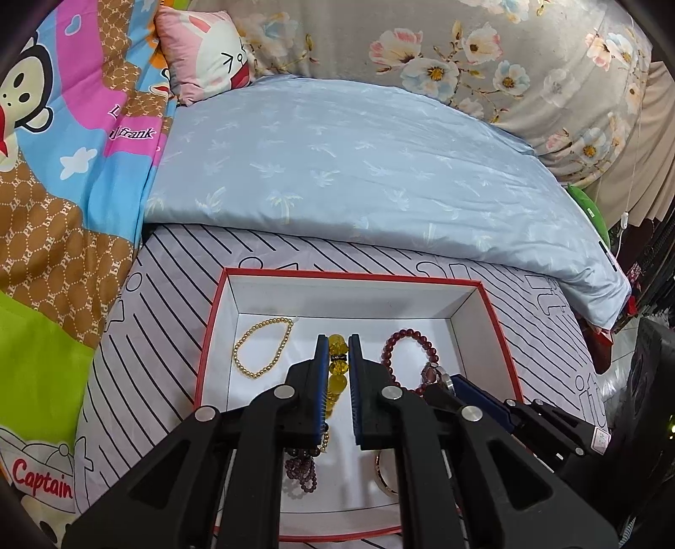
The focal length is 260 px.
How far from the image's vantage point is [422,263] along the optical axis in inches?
12.23

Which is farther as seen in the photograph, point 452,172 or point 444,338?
point 452,172

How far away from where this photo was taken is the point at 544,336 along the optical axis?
0.266m

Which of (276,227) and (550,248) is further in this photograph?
(550,248)

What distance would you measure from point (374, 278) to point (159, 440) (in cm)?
22.5

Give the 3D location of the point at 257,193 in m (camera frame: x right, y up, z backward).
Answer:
(-0.096, 0.097, -0.290)

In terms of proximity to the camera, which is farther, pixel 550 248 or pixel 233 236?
pixel 550 248

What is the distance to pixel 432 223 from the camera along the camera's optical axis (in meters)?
0.309

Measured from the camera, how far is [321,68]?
72.8cm

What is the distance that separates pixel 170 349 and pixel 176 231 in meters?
0.157

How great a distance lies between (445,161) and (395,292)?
0.392 metres

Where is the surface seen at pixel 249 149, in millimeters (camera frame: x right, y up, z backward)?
(-138, 195, -358)

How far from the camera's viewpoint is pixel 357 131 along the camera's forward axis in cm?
47.9

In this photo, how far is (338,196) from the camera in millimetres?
312

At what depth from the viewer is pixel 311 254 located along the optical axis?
0.289m

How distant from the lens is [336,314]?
0.781ft

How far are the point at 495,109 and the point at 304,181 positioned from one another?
3.283 feet
